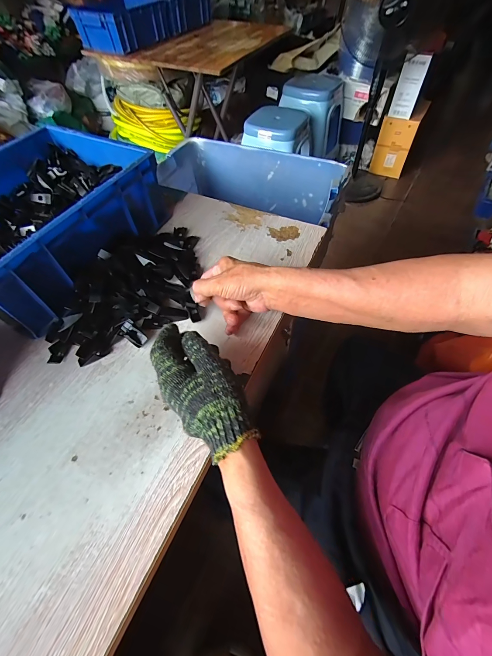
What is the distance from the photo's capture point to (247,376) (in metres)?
0.391

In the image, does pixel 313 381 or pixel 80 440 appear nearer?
pixel 80 440

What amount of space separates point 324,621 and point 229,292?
327 mm

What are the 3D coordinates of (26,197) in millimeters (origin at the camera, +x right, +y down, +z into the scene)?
(-393, -235, 524)

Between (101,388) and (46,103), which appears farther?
(46,103)

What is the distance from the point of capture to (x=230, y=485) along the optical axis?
0.911 ft

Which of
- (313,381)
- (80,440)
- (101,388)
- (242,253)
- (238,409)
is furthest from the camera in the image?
(313,381)

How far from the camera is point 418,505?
260 mm

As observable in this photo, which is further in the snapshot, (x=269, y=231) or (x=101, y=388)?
(x=269, y=231)

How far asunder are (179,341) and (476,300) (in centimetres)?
31.5

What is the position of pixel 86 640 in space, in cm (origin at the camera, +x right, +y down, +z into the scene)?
(-13.8, 27.0, 25.7)

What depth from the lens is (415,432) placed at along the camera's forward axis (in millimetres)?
310

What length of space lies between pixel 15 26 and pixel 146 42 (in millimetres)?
1284

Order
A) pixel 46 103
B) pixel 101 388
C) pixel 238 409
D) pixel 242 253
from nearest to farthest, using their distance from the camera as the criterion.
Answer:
pixel 238 409, pixel 101 388, pixel 242 253, pixel 46 103

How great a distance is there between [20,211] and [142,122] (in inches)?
59.07

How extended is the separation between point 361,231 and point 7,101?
2173 mm

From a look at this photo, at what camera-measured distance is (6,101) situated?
166.6 centimetres

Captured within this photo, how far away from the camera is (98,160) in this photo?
0.539 meters

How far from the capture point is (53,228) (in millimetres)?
385

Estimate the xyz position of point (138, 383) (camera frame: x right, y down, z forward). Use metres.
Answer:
(-0.143, 0.074, 0.390)

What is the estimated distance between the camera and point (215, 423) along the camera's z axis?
28.3cm

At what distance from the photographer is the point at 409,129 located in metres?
1.784

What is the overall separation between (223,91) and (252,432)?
7.529 ft
